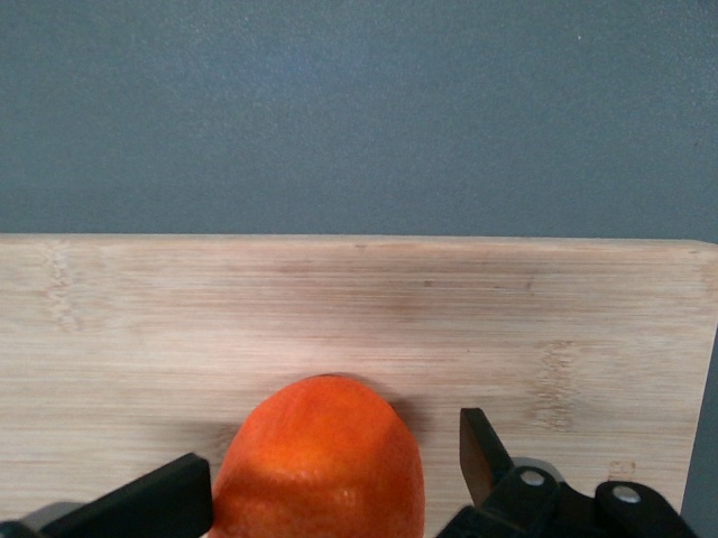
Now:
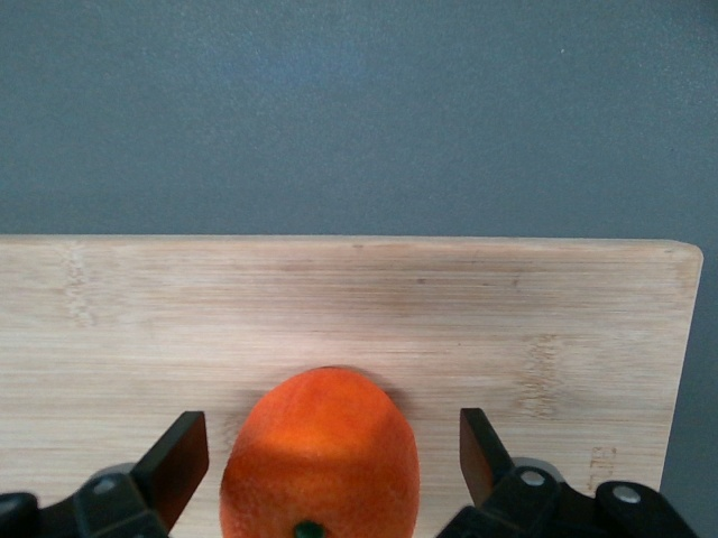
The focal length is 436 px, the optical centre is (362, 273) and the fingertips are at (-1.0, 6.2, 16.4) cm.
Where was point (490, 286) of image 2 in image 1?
[502, 289]
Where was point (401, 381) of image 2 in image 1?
[405, 390]
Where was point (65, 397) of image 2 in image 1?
[48, 406]
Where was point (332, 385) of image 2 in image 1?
[331, 394]
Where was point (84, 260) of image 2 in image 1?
[68, 260]
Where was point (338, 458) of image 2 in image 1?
[336, 475]
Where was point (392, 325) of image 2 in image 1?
[396, 331]
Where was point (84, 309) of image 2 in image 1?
[68, 313]
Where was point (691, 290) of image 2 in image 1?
[716, 294]
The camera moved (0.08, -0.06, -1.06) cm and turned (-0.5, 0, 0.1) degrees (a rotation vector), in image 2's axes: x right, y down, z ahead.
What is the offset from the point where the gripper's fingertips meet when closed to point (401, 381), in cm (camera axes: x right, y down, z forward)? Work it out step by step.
In image 1: (405, 390)
Lens distortion: small
With the camera's turn undone = (405, 390) rotated by (0.5, 0, -0.1) degrees = (405, 386)
Parallax in y = 386 - 381 = 5 px, too small to triangulate
Estimated depth ≈ 17.3 cm
Right of the camera = (x - centre x) * depth / focal length = (401 - 362) * 17.3 / 436 = 1.5 cm
Down from the camera = (y - centre y) * depth / focal length = (381 - 273) * 17.3 / 436 = 4.3 cm
Offset = (right, down, depth) - fingertips = (1.5, 4.3, 17.3) - (-1.0, 6.2, 16.4) = (2.5, -1.9, 0.9) cm
Between the fingers? maybe
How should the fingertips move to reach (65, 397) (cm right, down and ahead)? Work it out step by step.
In image 1: (48, 406)
Lens distortion: small
With the camera's turn undone = (48, 406) rotated by (0.5, 0, -0.1) degrees = (49, 402)
Parallax in x = 49 - 65 = -16 px
Pixels from centre = 49 - 362 = -313 px
Depth = (focal length * move right - pixels from centre * move ahead) / parallax = (436 * 0.08 - (-313) * (-1.06)) / (-16) = (34.88 - 331.78) / (-16) = -296.9 / (-16) = 18.6 cm
Right of the camera = (x - centre x) * depth / focal length = (65 - 362) * 18.6 / 436 = -12.7 cm
Down from the camera = (y - centre y) * depth / focal length = (397 - 273) * 18.6 / 436 = 5.3 cm
Offset = (right, down, depth) - fingertips = (-12.7, 5.3, 18.6) - (-1.0, 6.2, 16.4) = (-11.7, -0.9, 2.2) cm
Between the fingers? no
